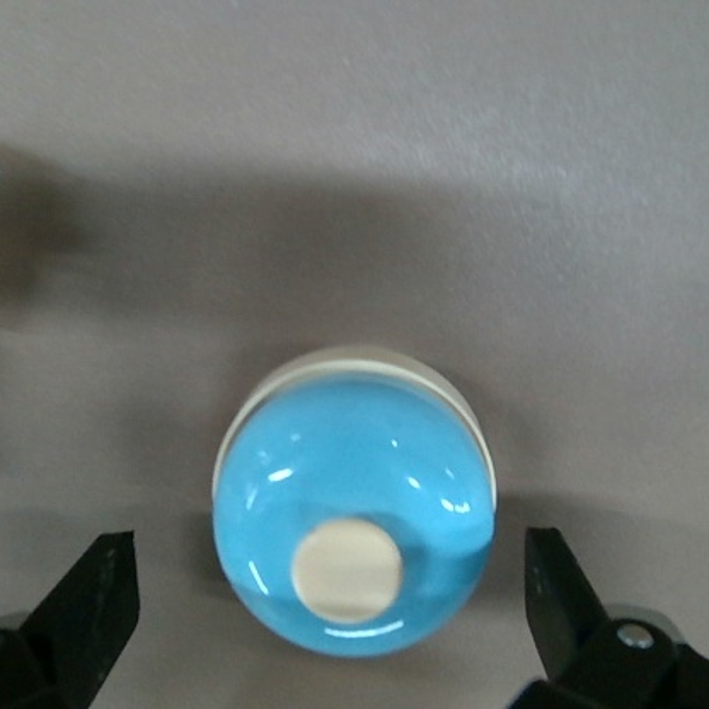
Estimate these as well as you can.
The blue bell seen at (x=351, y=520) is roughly 5.5 centimeters across.
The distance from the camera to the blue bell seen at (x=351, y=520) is 11.8 centimeters.
